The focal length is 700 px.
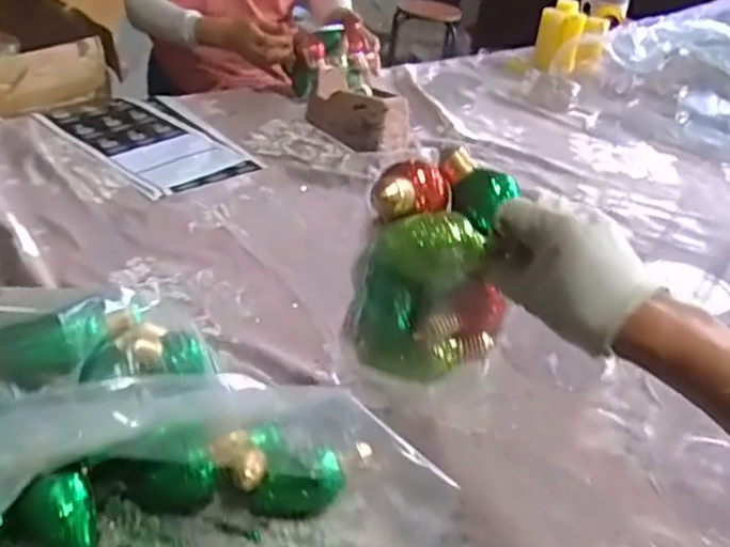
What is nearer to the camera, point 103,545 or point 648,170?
point 103,545

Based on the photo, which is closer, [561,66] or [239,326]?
[239,326]

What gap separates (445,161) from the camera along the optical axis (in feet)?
1.694

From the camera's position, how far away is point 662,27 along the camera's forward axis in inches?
60.31

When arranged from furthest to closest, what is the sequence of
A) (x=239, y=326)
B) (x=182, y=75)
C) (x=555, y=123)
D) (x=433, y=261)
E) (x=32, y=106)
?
1. (x=182, y=75)
2. (x=555, y=123)
3. (x=32, y=106)
4. (x=239, y=326)
5. (x=433, y=261)

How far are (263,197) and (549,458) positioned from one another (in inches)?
22.34

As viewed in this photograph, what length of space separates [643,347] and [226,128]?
986 mm

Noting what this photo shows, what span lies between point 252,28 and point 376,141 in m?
0.359

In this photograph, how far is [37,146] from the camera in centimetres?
106.3

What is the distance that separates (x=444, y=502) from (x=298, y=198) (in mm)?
564

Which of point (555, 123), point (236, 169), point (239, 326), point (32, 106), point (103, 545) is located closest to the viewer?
point (103, 545)

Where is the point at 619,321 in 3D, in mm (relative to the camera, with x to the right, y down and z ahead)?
(138, 26, 381)

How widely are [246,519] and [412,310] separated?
0.745ft

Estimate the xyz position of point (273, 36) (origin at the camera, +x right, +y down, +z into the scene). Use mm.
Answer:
(-170, -438, 1296)

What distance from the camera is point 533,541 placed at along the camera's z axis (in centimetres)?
56.8

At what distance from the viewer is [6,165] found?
0.993 metres

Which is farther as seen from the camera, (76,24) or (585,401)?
(76,24)

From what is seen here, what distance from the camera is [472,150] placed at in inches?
49.61

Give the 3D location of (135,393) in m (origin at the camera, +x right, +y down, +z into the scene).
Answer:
(-0.161, 0.084, 0.490)

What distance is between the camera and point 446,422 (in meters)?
0.673

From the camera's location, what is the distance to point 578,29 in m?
1.665

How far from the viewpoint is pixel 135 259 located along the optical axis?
858mm

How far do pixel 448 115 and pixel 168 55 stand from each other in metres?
0.671
